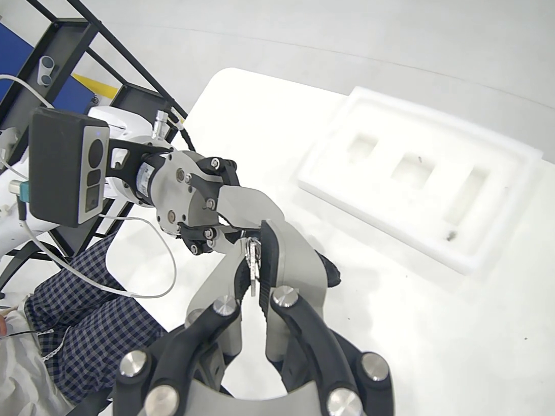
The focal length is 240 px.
The white foam tray at pixel (435, 180) — real length? Use mm.
Answer:
Approx. 323 mm.
teleop here, will the white foam tray at pixel (435, 180) fit between the pads at 90 mm open?
Answer:
No.
i need the depth for the white foam tray at pixel (435, 180)
Use mm.
Answer:
Approx. 369 mm.
